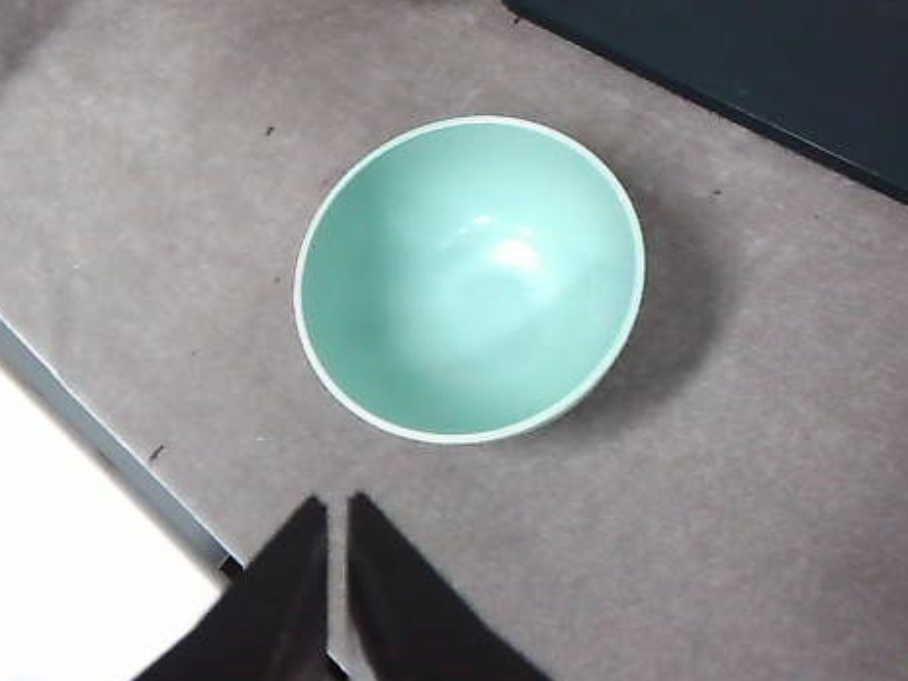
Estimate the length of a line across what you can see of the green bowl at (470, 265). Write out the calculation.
True size ≈ 12.3 cm
Edge pixels: (296, 279), (642, 279)
Apparent size = 642 − 296 = 346 px
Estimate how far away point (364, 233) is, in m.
0.348
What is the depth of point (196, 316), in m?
0.396
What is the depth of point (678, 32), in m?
0.359
